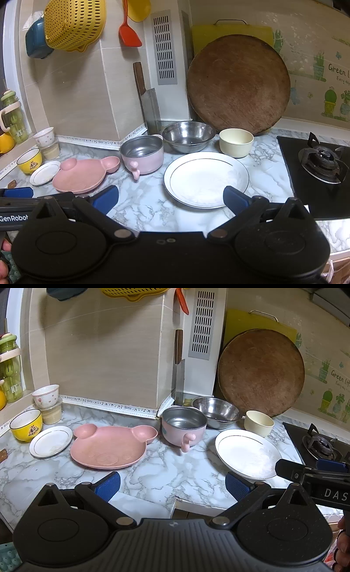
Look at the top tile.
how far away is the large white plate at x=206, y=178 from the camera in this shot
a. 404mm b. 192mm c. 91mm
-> a. 404mm
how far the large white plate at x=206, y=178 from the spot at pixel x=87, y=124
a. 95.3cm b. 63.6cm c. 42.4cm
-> c. 42.4cm
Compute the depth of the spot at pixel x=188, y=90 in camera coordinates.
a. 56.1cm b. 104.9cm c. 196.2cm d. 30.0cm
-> a. 56.1cm
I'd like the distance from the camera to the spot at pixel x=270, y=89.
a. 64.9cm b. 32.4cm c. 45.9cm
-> c. 45.9cm
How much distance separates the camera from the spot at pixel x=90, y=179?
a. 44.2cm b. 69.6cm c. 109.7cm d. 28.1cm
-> a. 44.2cm
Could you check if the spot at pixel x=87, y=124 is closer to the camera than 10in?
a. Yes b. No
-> b. No
